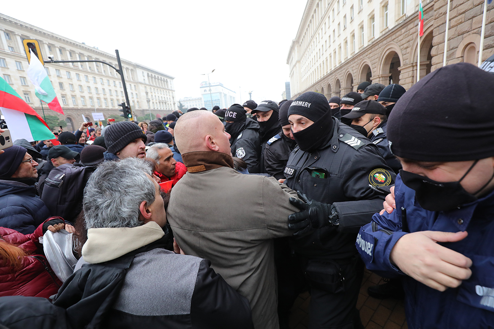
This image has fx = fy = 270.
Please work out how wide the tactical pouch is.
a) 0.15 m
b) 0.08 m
a

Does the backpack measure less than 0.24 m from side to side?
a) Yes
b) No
b

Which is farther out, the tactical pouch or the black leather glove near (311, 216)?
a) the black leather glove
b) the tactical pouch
b

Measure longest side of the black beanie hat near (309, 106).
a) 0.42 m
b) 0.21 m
b

